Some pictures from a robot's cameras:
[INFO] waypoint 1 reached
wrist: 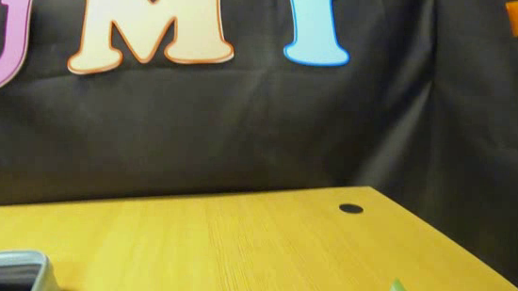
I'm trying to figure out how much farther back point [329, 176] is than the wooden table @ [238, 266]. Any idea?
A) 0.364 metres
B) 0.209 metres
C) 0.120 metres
A)
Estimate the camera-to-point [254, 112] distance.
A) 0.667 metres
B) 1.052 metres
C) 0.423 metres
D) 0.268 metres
A)
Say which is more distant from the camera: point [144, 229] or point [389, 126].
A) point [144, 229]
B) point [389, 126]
B)
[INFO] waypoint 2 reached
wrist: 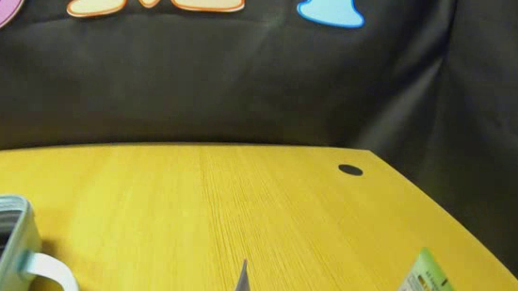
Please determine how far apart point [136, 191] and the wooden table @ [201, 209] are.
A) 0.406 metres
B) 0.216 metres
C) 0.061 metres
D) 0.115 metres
D)
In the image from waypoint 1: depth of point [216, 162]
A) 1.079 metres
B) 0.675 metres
B)
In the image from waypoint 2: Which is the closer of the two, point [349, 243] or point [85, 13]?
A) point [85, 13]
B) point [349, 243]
B)
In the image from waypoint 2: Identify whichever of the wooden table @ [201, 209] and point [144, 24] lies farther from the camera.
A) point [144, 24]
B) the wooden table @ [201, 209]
A)
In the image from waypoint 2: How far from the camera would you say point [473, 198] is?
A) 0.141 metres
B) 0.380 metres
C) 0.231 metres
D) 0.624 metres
D)
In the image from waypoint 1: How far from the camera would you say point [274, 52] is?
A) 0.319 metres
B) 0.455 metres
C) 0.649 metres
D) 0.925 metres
C)
